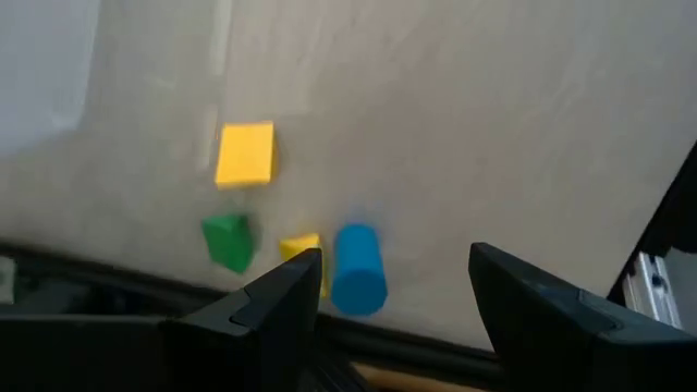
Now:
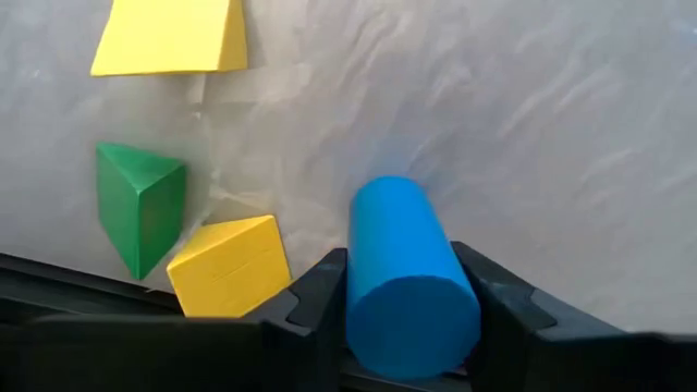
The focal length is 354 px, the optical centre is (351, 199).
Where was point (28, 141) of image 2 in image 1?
[165, 210]
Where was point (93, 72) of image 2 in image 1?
[215, 181]
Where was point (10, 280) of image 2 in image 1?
[148, 285]
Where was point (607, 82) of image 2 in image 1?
[464, 170]
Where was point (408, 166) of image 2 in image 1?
[364, 216]
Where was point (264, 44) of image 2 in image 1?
[287, 159]
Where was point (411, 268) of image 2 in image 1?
[354, 264]
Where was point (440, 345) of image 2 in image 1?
[368, 298]
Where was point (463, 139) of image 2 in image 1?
[392, 202]
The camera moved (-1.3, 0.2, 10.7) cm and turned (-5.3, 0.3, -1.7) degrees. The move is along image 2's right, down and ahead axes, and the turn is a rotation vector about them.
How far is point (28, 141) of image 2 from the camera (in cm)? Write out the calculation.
Match in image 1: (165, 210)
Lens distortion: small
Corrected for the turn = (165, 210) rotated by (5.3, -0.3, 1.7) degrees = (162, 172)
Parallax in x = 162 − 28 = 134 px
Pixels from centre = 162 − 351 = -189 px
Depth = (focal length × move right − pixels from centre × move ahead) ÷ parallax = (354 × (-1.3) − (-189) × 10.7) ÷ 134 = (-460.2 − (-2022.3)) ÷ 134 = 1562.1 ÷ 134 = 11.7 cm
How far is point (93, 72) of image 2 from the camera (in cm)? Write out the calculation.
Match in image 1: (215, 181)
Lens distortion: small
Corrected for the turn = (215, 181) rotated by (5.3, -0.3, 1.7) degrees = (213, 144)
Parallax in x = 213 − 93 = 120 px
Pixels from centre = 213 − 351 = -138 px
Depth = (focal length × move right − pixels from centre × move ahead) ÷ parallax = (354 × (-1.3) − (-138) × 10.7) ÷ 120 = (-460.2 − (-1476.6)) ÷ 120 = 1016.4 ÷ 120 = 8.5 cm
